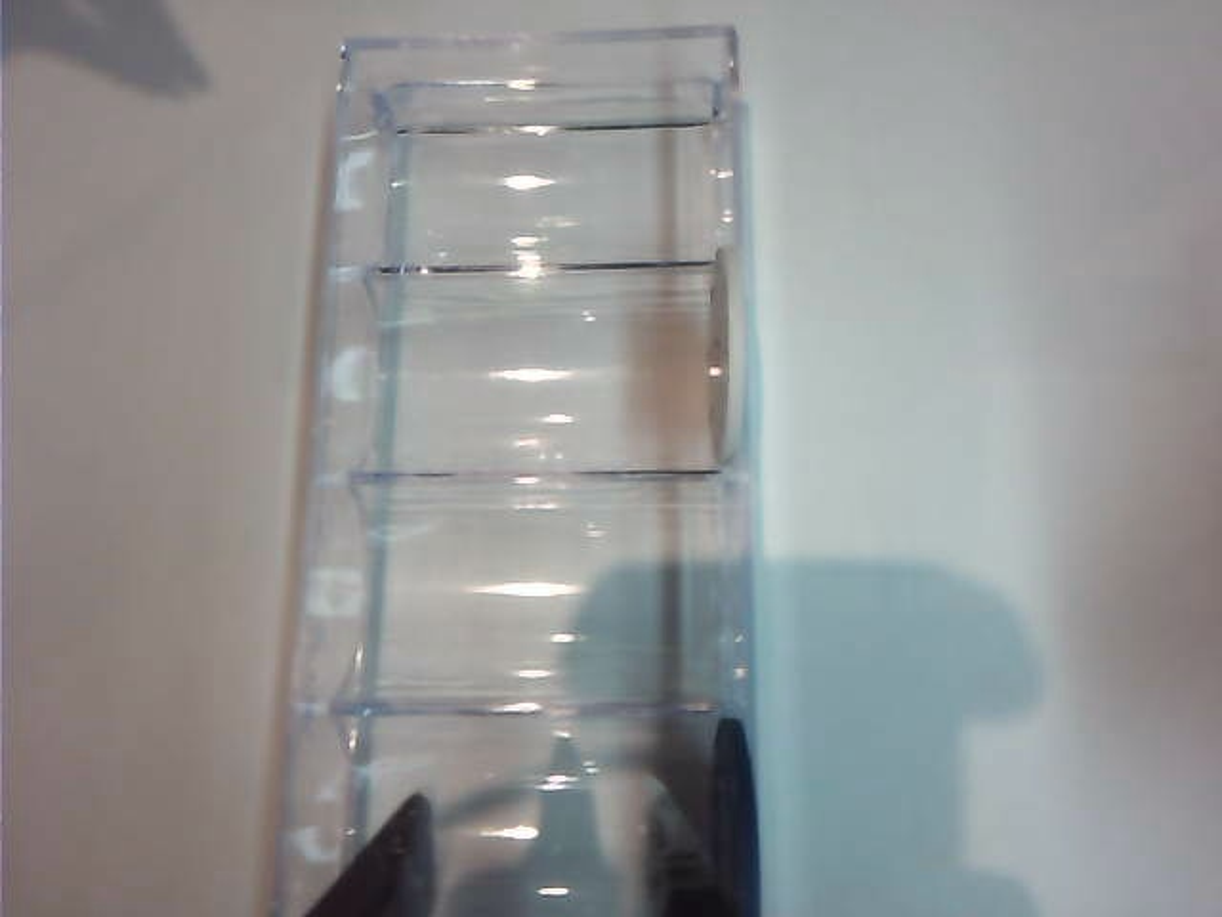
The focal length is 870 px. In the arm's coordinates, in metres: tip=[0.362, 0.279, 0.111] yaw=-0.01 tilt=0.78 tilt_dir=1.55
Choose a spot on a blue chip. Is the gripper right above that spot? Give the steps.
Blue chip: pixel (730, 824)
Where the gripper would land: (573, 740)
Gap right in the image: about 0.026 m
Gap up in the image: about -0.011 m
Image right, in the arm's axes = (cos(yaw), sin(yaw)) = (cos(-0.01), sin(-0.01)) = (1.000, -0.010)
Image up, in the arm's axes = (-sin(yaw), cos(yaw)) = (0.010, 1.000)
Move = gap right * image right + gap up * image up = 0.026 * (1.000, -0.010) + (-0.011) * (0.010, 1.000) = (0.026, -0.011) m
New position = tip + move = (0.362, 0.279) + (0.026, -0.011) = (0.388, 0.268) m
Distance to move = sqrt(0.026^2 + (-0.011)^2) = 0.028 m
Lined up (within 0.02 m)? 0.028 >= 0.02, so no
